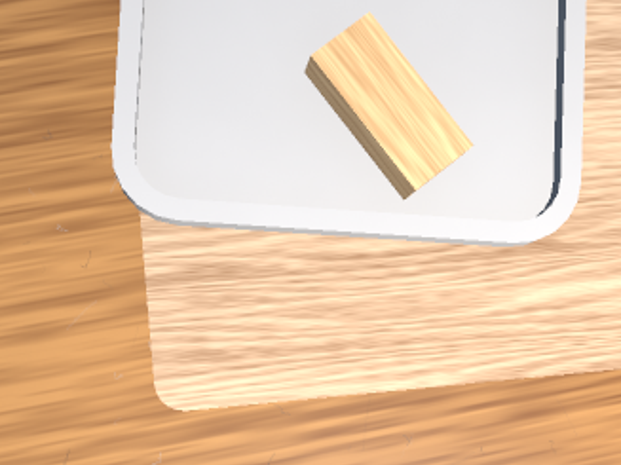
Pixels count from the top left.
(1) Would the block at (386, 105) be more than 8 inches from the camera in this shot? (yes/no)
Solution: yes
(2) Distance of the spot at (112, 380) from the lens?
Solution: 13.3 inches
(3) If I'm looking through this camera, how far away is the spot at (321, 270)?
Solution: 13.8 inches
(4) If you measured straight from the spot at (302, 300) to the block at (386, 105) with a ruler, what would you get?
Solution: 2.8 inches
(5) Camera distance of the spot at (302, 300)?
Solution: 13.7 inches
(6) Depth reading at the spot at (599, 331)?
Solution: 14.1 inches
